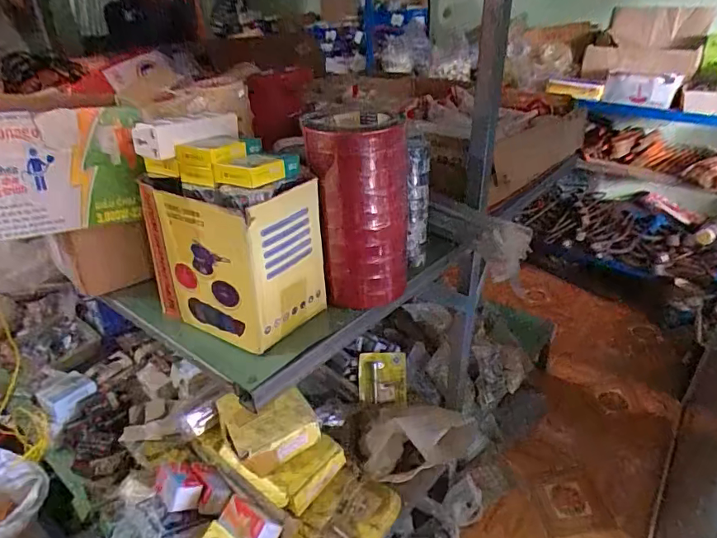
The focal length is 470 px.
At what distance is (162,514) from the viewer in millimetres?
860

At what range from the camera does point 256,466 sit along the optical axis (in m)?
0.878

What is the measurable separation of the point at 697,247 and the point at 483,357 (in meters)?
1.097

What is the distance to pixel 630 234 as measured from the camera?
1.729 meters

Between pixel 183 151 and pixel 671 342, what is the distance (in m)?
1.661

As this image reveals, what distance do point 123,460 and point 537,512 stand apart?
3.101ft

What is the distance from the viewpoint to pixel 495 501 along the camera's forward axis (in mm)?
1137

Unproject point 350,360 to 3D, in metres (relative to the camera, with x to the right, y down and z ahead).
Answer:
(-0.018, 0.206, 1.076)

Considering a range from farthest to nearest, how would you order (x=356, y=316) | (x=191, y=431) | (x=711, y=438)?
(x=711, y=438) → (x=191, y=431) → (x=356, y=316)

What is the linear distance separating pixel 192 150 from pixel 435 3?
64.18 inches

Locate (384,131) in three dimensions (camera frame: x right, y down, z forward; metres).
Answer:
(0.028, -0.148, 0.510)

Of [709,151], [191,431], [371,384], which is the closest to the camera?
[191,431]

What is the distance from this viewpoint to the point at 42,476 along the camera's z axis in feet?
3.425

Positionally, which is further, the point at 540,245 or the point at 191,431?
the point at 540,245

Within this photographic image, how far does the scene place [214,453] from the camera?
0.991 m

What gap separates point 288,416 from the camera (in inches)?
36.22

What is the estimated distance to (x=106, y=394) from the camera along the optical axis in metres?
1.131

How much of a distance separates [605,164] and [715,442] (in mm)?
958

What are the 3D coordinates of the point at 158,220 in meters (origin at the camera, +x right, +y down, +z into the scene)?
(-0.222, -0.054, 0.535)

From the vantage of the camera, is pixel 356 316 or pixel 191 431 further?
pixel 191 431

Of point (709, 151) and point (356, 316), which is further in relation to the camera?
point (709, 151)

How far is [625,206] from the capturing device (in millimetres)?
1831

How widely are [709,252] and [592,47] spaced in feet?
2.713
